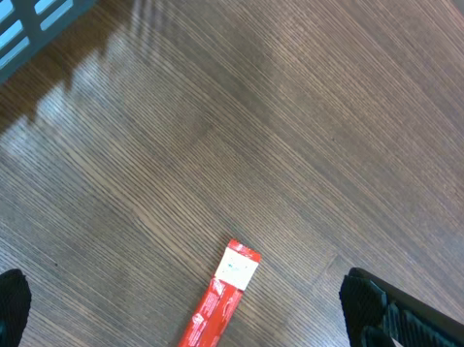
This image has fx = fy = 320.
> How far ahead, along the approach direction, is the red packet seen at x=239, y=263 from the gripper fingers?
12.7 centimetres
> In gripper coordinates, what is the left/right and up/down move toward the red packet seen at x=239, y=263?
right 4.3 centimetres, then down 10.4 centimetres
